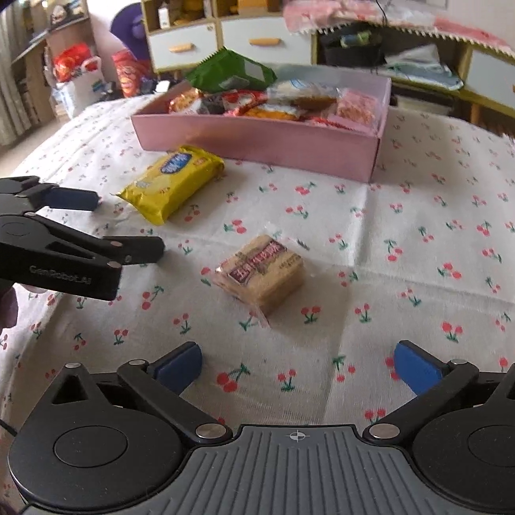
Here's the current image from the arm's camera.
**Compared to 1.6 centimeters, is the wafer pack wider? Write 1 for yes and 0 for no.**
1

**Estimate how far from the lens the wafer pack is. Answer in centimeters.**
15.6

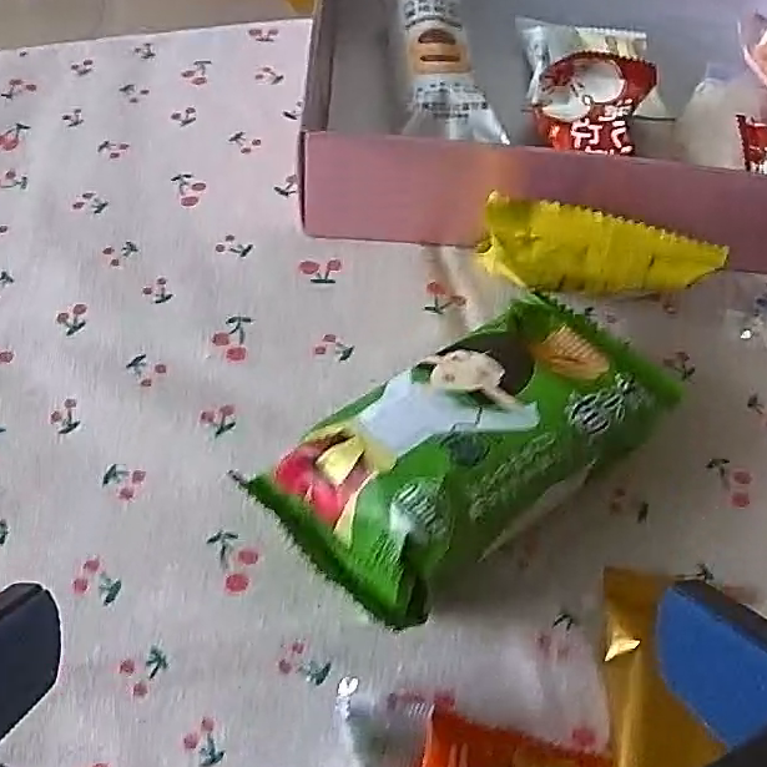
**Compared to 2.9 centimeters, is the green snack bag wider? Write 1 for yes and 0 for no.**
1

**Estimate how far from the lens the yellow packet is. Answer in centimeters.**
24.1

